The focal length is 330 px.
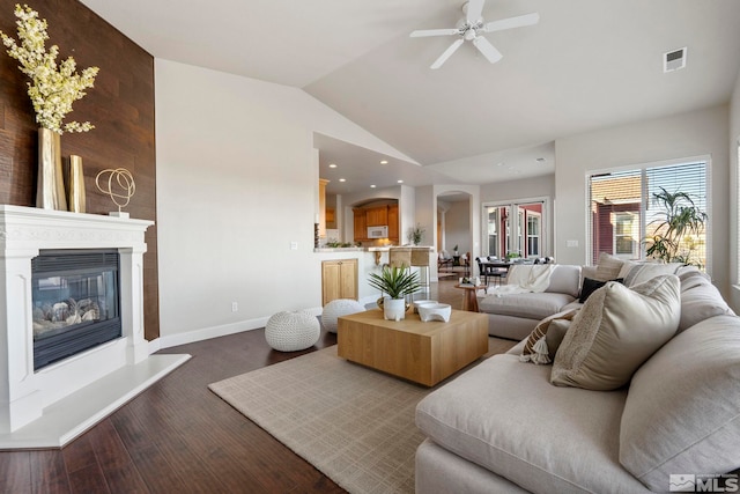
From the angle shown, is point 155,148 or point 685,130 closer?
point 155,148

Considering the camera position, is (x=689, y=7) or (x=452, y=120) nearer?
(x=689, y=7)

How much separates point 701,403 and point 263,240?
14.5 feet

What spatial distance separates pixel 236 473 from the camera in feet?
5.35

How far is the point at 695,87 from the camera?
12.7 ft

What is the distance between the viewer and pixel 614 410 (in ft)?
3.88

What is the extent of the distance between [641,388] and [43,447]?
290 cm

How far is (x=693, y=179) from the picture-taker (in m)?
4.50

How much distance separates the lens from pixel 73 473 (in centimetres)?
165

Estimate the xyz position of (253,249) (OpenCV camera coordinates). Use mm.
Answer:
(-1582, 31, 4441)

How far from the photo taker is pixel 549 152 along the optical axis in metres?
6.19

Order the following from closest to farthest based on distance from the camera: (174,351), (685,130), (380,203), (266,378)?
1. (266,378)
2. (174,351)
3. (685,130)
4. (380,203)

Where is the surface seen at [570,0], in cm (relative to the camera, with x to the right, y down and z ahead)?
(187, -230, 305)

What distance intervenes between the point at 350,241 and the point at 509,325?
8.00 metres

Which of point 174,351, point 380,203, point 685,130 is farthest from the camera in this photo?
point 380,203

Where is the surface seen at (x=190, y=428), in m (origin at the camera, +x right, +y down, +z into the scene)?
(-1.12, 1.13, 2.04)

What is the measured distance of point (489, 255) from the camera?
9977 millimetres

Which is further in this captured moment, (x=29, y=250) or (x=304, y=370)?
(x=304, y=370)

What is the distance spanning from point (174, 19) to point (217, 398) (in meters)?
3.39

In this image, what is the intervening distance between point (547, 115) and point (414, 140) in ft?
7.40

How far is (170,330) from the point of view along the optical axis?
12.0 feet

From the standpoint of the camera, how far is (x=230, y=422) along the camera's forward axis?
2.09 metres

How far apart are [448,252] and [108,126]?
1180 centimetres
